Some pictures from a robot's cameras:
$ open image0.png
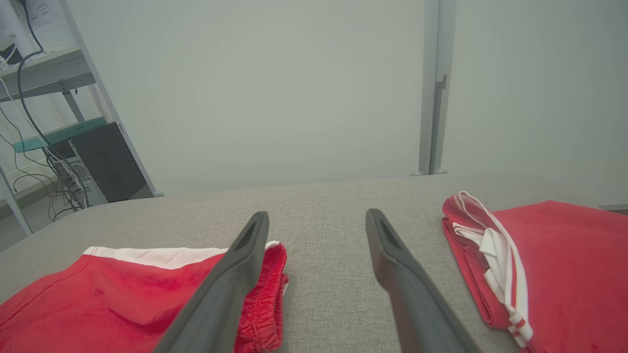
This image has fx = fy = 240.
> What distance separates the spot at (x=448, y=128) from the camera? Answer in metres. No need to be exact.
0.64m.
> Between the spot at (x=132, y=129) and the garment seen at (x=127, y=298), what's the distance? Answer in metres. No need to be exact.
0.67m.
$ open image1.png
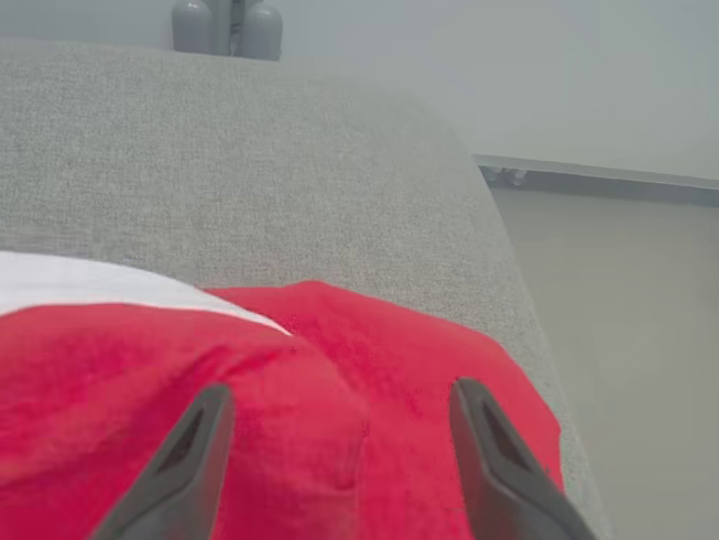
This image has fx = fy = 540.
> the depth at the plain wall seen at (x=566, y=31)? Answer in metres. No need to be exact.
0.64m.
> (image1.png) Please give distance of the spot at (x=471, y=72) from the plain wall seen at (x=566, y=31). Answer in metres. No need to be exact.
0.11m.
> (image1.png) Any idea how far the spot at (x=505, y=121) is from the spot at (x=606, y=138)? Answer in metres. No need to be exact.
0.17m.
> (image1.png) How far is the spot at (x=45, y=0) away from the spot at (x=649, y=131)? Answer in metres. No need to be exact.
0.77m.
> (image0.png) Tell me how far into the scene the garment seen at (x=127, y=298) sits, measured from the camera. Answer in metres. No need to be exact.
0.25m.
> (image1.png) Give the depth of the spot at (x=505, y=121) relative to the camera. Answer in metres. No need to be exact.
0.75m.
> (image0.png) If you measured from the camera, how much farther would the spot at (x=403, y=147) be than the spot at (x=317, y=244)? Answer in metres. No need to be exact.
0.38m.
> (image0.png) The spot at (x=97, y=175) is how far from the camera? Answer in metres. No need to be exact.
1.08m.
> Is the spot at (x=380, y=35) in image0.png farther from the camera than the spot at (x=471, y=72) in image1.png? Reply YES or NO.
NO.
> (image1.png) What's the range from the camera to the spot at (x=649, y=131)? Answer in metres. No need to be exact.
0.80m.
